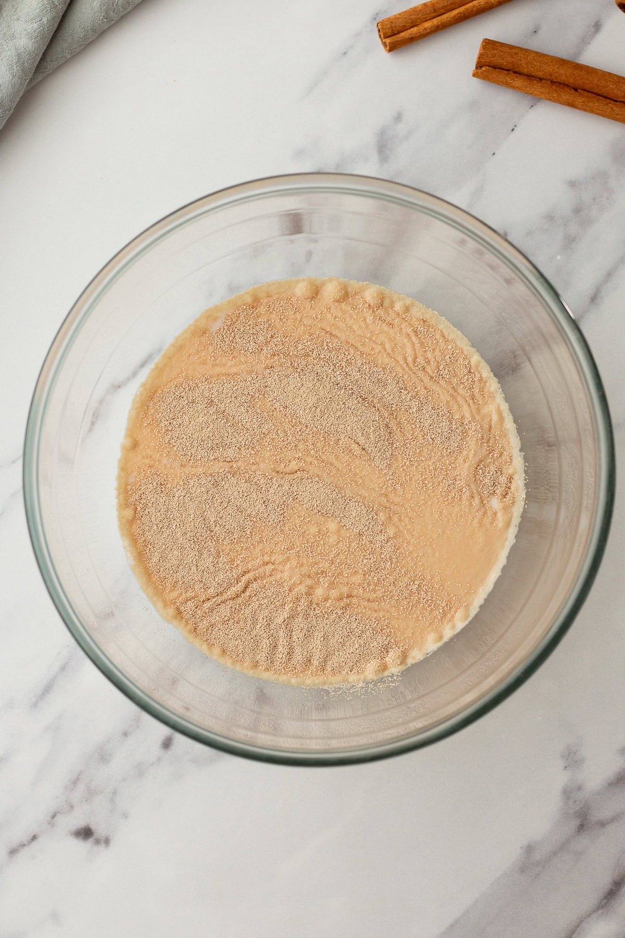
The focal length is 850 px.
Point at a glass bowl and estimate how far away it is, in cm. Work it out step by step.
Pixel: (357, 253)
Endpoints: (29, 525), (601, 389)
Size in the image = √((601 − 29)² + (525 − 389)²) = 588 px
Real size ≈ 23.0 cm
Depth = focal length × real size / size in the image = 850 × 23.0 / 588 = 33.2 cm
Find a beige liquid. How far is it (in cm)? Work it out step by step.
Pixel: (320, 481)
Endpoints: (176, 625), (460, 335)
Size in the image = √((460 − 176)² + (625 − 335)²) = 406 px
Real size ≈ 15.7 cm
Depth = focal length × real size / size in the image = 850 × 15.7 / 406 = 32.9 cm
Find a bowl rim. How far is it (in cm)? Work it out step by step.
Pixel: (430, 210)
Endpoints: (224, 750), (411, 187)
Size in the image = √((411 − 224)² + (750 − 187)²) = 593 px
Real size ≈ 22.0 cm
Depth = focal length × real size / size in the image = 850 × 22.0 / 593 = 31.5 cm
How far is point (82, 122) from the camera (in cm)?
34.1
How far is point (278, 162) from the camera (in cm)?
33.6
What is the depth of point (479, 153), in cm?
33.5
